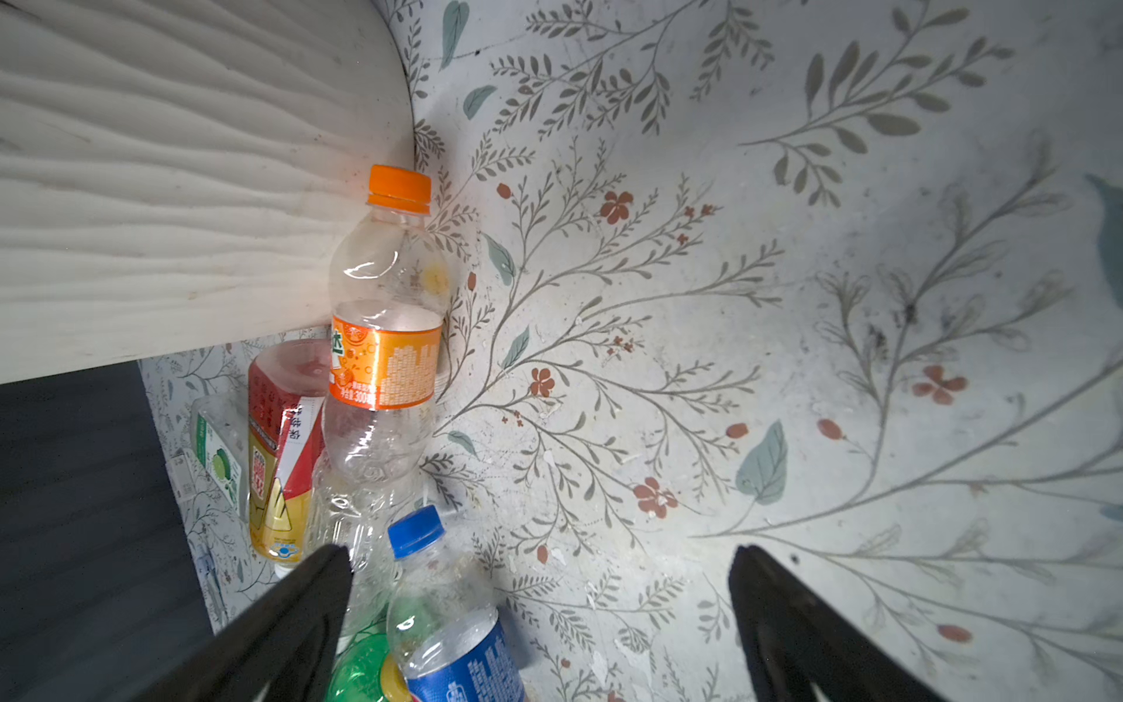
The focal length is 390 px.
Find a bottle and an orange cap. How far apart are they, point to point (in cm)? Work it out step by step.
Bottle: at (450, 651), depth: about 20.7 cm
Orange cap: at (399, 188), depth: about 19.1 cm
Gap across the image: about 22.3 cm
Depth gap = 20.7 - 19.1 = 1.6 cm
Total distance = sqrt(gap across the image^2 + depth gap^2) = sqrt(22.3^2 + 1.6^2) = 22.4 cm
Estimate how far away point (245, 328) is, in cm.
22.0
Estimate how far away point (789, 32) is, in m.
0.136
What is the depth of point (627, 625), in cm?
20.0
